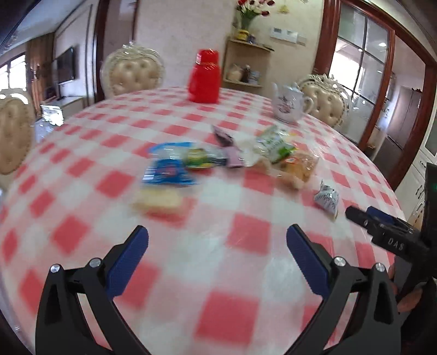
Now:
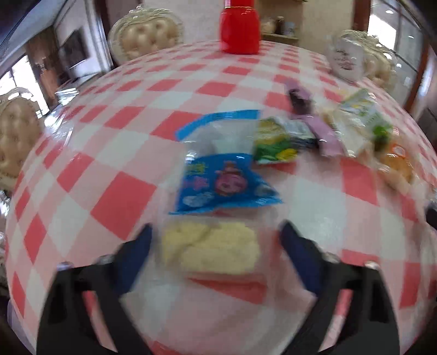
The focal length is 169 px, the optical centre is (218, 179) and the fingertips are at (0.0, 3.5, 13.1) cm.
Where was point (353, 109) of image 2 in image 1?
[263, 140]
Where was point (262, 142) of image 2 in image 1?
[192, 158]
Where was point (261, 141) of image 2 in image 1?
[191, 158]
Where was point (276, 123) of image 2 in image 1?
[204, 150]
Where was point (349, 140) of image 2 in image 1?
[249, 157]
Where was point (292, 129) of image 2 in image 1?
[213, 153]
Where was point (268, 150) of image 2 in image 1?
[193, 162]
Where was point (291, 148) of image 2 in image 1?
[209, 162]
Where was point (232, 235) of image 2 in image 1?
[167, 194]
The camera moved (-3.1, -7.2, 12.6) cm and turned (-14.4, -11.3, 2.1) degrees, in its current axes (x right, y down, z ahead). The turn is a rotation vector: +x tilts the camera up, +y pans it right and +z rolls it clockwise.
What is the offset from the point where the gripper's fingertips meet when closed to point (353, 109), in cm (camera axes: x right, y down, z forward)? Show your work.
Same point in image 1: (263, 140)
Lens distortion: too large to triangulate
Depth ≈ 15.8 cm
Right of the camera ≈ 18.3 cm
Down from the camera ≈ -9.5 cm
From the fingertips = (right, down, depth) − fingertips = (18.3, -9.5, 15.8) − (0.0, 3.5, 13.1) = (18.3, -13.0, 2.7) cm
Would the fingertips close on that exact spot? no
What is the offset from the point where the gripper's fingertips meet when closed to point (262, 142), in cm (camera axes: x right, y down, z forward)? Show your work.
Same point in image 1: (192, 158)
Lens distortion: too large to triangulate
Depth ≈ 14.3 cm
Right of the camera ≈ 4.0 cm
Down from the camera ≈ -3.3 cm
From the fingertips = (right, down, depth) − fingertips = (4.0, -3.3, 14.3) − (0.0, 3.5, 13.1) = (4.0, -6.8, 1.2) cm
Would the fingertips close on that exact spot? no
